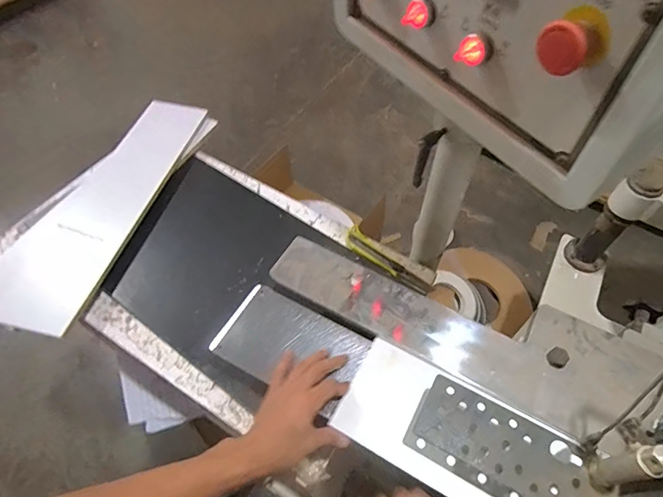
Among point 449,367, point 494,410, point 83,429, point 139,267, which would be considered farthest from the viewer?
point 83,429

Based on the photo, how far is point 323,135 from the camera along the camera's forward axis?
7.135 ft

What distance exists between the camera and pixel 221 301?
75.6 cm

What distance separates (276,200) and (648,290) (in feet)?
4.46

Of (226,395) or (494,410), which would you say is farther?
(226,395)

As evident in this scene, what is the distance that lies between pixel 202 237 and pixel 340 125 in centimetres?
150.9

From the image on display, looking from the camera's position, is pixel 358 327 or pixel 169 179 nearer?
pixel 358 327

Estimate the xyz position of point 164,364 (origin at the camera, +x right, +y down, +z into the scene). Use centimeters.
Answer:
(-26.8, 18.8, 71.1)

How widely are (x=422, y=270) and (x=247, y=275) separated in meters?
0.32

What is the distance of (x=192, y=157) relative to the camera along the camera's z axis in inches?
37.28

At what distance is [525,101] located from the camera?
1.277 feet

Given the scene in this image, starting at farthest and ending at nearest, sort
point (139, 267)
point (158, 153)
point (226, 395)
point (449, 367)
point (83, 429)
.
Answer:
point (83, 429) → point (158, 153) → point (139, 267) → point (226, 395) → point (449, 367)

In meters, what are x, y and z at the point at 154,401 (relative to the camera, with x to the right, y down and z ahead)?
(-0.358, 0.312, 0.894)

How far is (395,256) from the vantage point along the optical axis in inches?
31.97

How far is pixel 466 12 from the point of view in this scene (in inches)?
15.47

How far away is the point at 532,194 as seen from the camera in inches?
72.53

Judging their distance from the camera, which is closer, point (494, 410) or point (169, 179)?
point (494, 410)

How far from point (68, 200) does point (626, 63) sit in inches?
36.24

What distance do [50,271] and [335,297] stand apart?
1.668ft

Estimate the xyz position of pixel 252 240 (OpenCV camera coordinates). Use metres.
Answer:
(-0.147, -0.014, 0.816)

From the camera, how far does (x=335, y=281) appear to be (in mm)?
663

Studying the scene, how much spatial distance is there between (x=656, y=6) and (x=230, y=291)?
2.223 ft

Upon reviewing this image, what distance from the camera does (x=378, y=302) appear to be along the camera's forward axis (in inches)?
25.13
